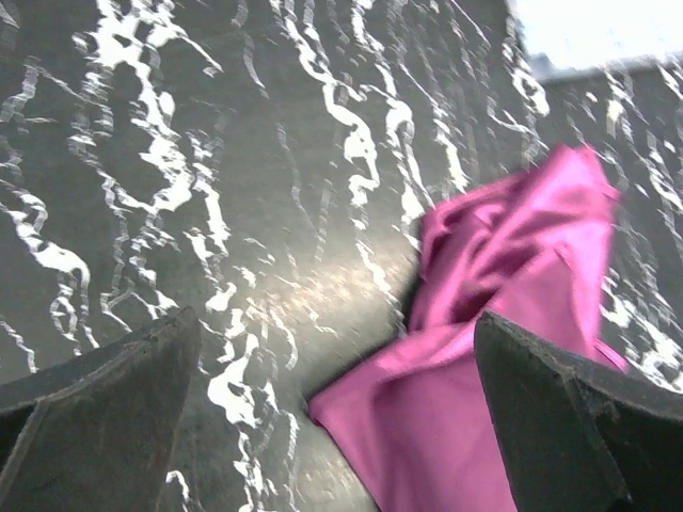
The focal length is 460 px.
how far do I still have to push forward to be even with the cloth at (515, 235) 5.6 inches
Is the target, the cloth at (515, 235), left or right of where the fingers are? Right
